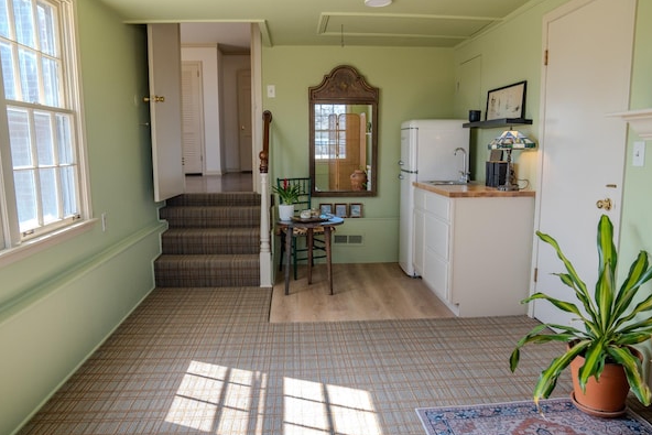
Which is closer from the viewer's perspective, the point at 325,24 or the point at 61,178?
the point at 61,178

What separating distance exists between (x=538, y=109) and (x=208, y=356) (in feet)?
9.00

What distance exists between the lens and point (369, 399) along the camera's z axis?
2.44 meters

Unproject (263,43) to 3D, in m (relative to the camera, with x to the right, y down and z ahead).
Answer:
(-0.61, -1.72, 4.85)

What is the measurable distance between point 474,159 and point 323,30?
1.83m

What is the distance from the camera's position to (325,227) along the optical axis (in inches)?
162

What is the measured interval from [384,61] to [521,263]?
2595 mm

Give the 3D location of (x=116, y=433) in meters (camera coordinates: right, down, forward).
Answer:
(-0.93, 0.96, 2.16)

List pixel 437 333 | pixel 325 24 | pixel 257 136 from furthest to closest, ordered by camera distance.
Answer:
pixel 257 136 → pixel 325 24 → pixel 437 333

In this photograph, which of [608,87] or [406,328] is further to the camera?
[406,328]

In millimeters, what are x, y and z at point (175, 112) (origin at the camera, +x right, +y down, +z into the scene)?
(-1394, -970, 4550)

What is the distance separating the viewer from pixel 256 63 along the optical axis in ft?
16.2

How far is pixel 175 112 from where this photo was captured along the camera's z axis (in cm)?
455

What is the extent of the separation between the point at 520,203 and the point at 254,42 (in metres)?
3.03

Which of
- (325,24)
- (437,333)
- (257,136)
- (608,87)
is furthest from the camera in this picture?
(257,136)

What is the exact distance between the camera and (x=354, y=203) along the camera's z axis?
5203 mm

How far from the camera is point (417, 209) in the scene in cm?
445

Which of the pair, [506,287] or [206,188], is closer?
[506,287]

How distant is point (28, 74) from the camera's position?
254 cm

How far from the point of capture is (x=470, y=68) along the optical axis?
4660mm

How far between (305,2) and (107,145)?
171 cm

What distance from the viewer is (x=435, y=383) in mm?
2584

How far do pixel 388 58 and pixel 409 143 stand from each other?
3.49 feet
